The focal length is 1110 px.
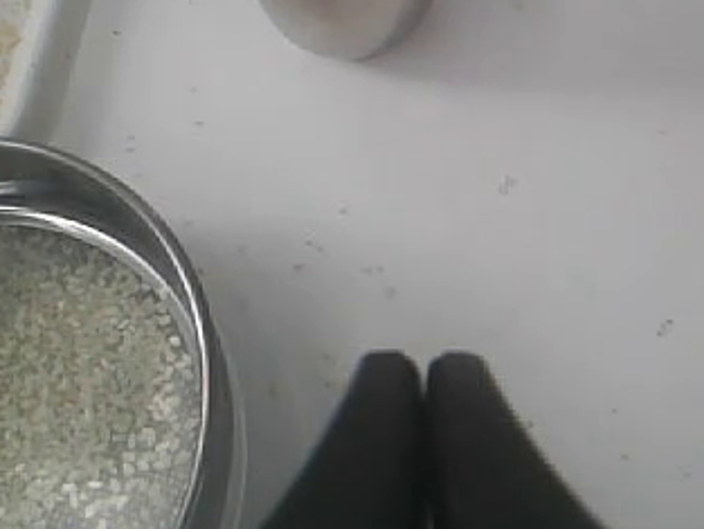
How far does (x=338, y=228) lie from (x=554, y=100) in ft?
0.32

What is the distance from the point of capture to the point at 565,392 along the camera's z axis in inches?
14.61

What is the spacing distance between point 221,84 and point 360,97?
2.27 inches

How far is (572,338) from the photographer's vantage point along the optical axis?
1.244 ft

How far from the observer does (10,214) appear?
0.36 metres

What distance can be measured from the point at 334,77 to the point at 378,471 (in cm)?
36.0

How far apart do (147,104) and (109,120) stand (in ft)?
0.05

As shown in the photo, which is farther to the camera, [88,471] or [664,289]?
[664,289]

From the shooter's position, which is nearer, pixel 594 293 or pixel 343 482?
pixel 343 482

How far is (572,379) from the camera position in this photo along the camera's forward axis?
37.3 cm

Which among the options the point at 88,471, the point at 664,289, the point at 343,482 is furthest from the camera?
the point at 664,289

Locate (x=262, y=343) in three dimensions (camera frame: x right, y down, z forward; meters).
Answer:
(-0.031, 0.027, 0.392)

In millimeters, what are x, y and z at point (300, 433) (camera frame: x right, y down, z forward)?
(-17, 55, 376)

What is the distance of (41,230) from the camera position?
367 millimetres

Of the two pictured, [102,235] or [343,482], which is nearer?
[343,482]

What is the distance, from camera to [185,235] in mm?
416

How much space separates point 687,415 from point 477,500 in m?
0.29

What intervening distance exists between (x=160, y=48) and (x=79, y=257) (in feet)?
0.42

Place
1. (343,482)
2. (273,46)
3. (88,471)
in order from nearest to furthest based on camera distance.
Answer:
(343,482) → (88,471) → (273,46)

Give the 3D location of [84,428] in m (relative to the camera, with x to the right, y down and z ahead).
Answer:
(-0.080, 0.048, 0.345)

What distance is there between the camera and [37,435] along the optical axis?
1.134 ft

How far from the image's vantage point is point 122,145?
0.44 metres

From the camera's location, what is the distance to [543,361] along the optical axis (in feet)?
1.24
